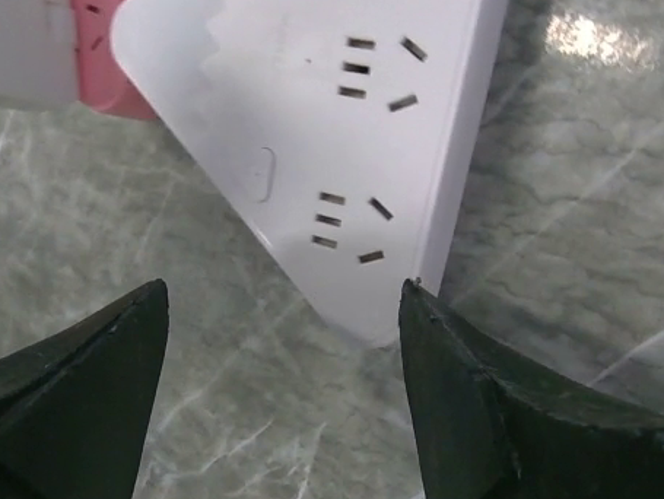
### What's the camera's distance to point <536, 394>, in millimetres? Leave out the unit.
79

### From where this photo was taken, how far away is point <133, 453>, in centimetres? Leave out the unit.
12.0

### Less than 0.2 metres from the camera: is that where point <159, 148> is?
no

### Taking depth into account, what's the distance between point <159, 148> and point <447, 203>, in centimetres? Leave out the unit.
14.6

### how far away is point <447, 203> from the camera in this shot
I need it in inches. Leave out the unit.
6.1

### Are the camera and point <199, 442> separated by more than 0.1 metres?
yes

